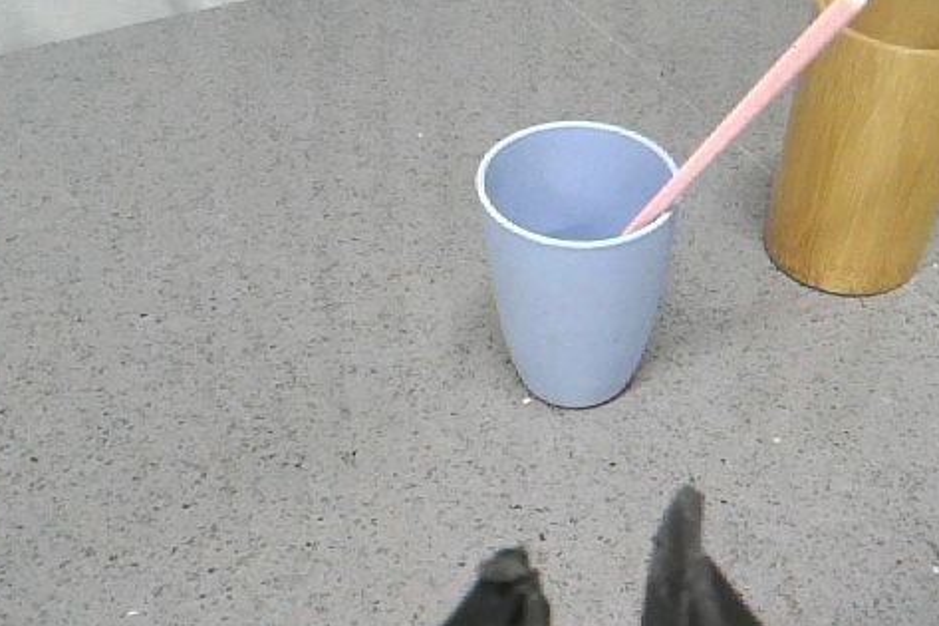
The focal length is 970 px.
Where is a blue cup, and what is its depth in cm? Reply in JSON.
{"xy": [580, 287], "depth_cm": 36.3}
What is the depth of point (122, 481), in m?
0.400
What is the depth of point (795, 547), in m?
0.392
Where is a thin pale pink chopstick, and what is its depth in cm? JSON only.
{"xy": [681, 177], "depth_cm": 34.1}
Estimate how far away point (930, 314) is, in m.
0.487
